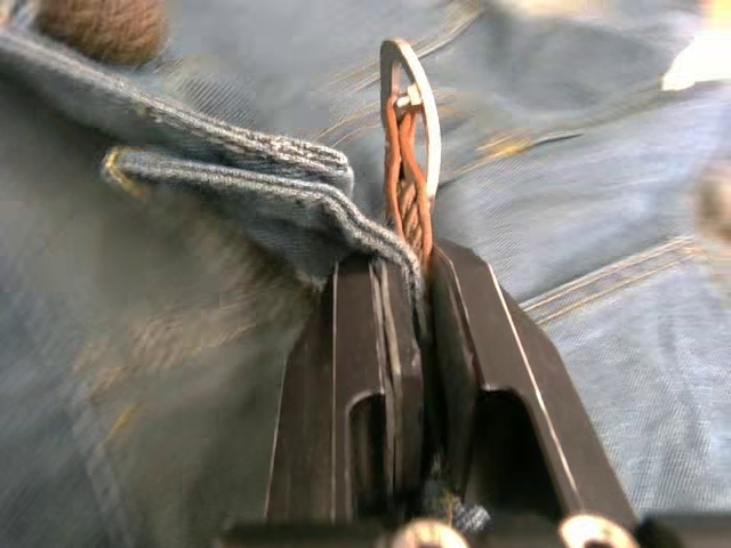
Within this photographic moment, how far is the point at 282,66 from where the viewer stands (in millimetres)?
199

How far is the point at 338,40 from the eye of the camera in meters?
0.222

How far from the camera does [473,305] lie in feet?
0.218

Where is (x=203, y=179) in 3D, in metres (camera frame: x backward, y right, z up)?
(-0.083, -0.030, 0.017)

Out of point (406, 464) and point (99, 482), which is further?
point (99, 482)

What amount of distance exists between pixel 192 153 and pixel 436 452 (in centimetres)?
7.2

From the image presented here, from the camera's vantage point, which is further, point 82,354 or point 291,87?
point 291,87

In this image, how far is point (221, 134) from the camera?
0.269 feet

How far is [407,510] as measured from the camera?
2.45 inches

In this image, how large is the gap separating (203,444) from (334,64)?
0.177m

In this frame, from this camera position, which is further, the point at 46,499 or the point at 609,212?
the point at 609,212

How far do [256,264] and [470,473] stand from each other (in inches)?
2.62

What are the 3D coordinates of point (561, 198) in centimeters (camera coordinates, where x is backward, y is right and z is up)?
(-18.1, 8.0, 2.9)

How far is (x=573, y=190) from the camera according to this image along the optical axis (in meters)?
0.186

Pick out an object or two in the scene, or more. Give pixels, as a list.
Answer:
- silver buckle (402, 86)

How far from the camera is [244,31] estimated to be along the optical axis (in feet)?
0.658

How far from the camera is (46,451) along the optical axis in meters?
0.095

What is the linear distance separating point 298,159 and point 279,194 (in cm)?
1.4
